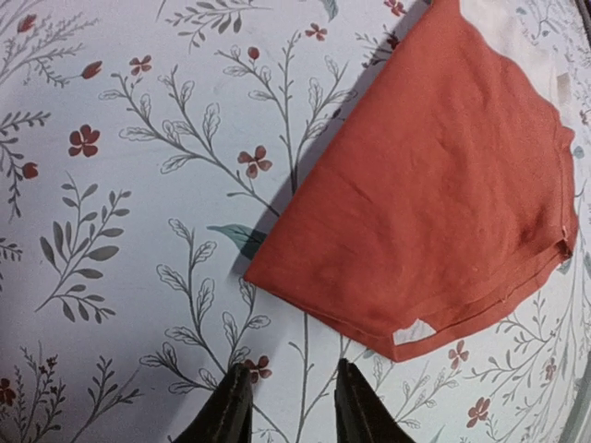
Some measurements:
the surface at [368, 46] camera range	155 mm.
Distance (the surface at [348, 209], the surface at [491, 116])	120 mm.
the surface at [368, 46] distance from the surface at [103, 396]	218 mm.
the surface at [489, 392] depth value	139 mm.
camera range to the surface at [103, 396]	102 mm.
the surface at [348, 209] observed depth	132 mm.
